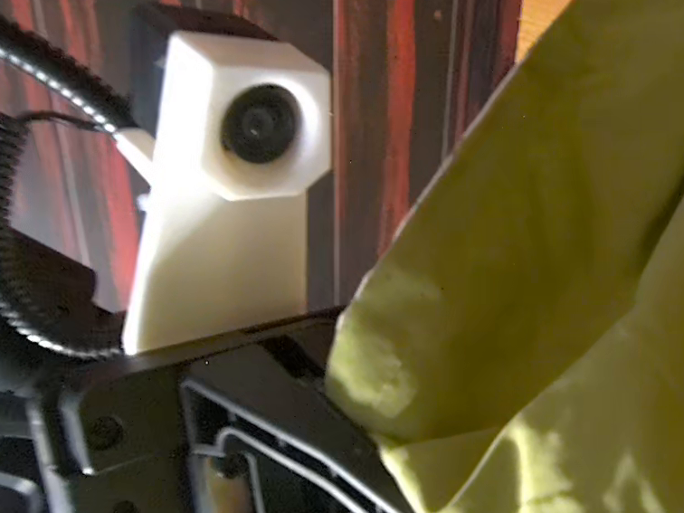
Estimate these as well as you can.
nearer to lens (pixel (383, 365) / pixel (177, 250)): Pixel (383, 365).
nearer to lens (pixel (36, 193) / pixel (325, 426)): Pixel (325, 426).
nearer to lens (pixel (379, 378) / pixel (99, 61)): Pixel (379, 378).
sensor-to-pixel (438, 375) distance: 0.147 m.
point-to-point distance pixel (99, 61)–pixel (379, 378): 0.524 m.
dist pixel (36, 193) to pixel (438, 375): 0.556 m.
